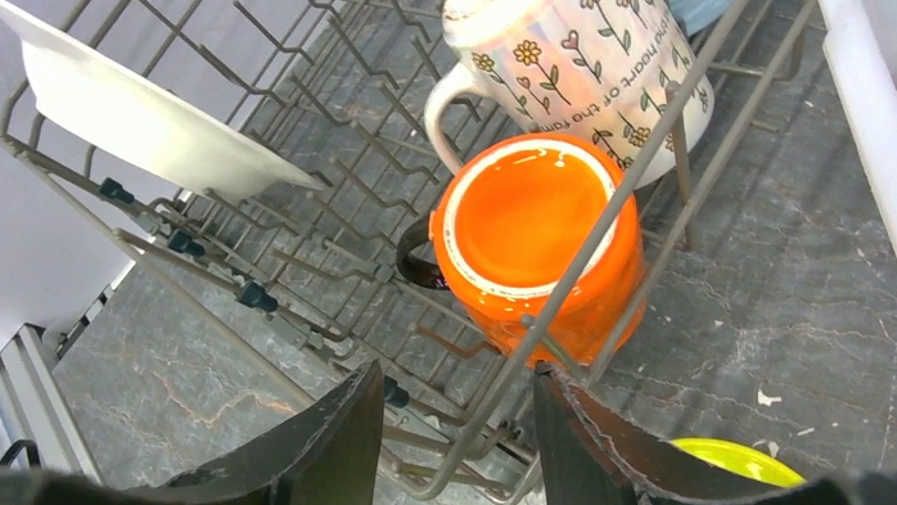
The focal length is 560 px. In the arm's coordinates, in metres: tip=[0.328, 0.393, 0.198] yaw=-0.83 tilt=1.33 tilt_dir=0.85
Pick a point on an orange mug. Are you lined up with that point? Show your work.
Orange mug: pixel (505, 228)
Where the gripper would land, going straight down: (588, 466)
Error right in the picture ~ -0.001 m
Error up in the picture ~ 0.076 m
Picture right, in the arm's axes = (cos(yaw), sin(yaw)) = (cos(-0.83), sin(-0.83)) = (0.675, -0.738)
Picture up, in the arm's axes = (-sin(yaw), cos(yaw)) = (0.738, 0.675)
Move = error right * picture right + error up * picture up = -0.001 * (0.675, -0.738) + 0.076 * (0.738, 0.675) = (0.055, 0.052) m
Target = tip + move = (0.328, 0.393) + (0.055, 0.052) = (0.383, 0.445) m
Distance to move = sqrt(0.055**2 + 0.052**2) = 0.076 m
Lined up (within 0.02 m)? 0.076 >= 0.02, so no
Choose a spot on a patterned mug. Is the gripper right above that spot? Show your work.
Patterned mug: pixel (573, 61)
Where the gripper would land, going straight down: (588, 466)
Error right in the picture ~ 0.034 m (as if seen from straight overhead; perspective puts the point's pixel left of the landing spot)
Error up in the picture ~ 0.147 m
Picture right, in the arm's axes = (cos(yaw), sin(yaw)) = (cos(-0.83), sin(-0.83)) = (0.675, -0.738)
Picture up, in the arm's axes = (-sin(yaw), cos(yaw)) = (0.738, 0.675)
Move = error right * picture right + error up * picture up = 0.034 * (0.675, -0.738) + 0.147 * (0.738, 0.675) = (0.131, 0.074) m
Target = tip + move = (0.328, 0.393) + (0.131, 0.074) = (0.459, 0.467) m
Distance to move = sqrt(0.131**2 + 0.074**2) = 0.150 m
Lined up (within 0.02 m)? 0.150 >= 0.02, so no
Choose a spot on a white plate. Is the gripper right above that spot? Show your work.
White plate: pixel (97, 99)
Where the gripper would land, going straight down: (588, 466)
Error right in the picture ~ -0.207 m
Error up in the picture ~ 0.173 m
Picture right, in the arm's axes = (cos(yaw), sin(yaw)) = (cos(-0.83), sin(-0.83)) = (0.675, -0.738)
Picture up, in the arm's axes = (-sin(yaw), cos(yaw)) = (0.738, 0.675)
Move = error right * picture right + error up * picture up = -0.207 * (0.675, -0.738) + 0.173 * (0.738, 0.675) = (-0.012, 0.270) m
Target = tip + move = (0.328, 0.393) + (-0.012, 0.270) = (0.316, 0.663) m
Distance to move = sqrt((-0.012)**2 + 0.270**2) = 0.270 m
Lined up (within 0.02 m)? 0.270 >= 0.02, so no
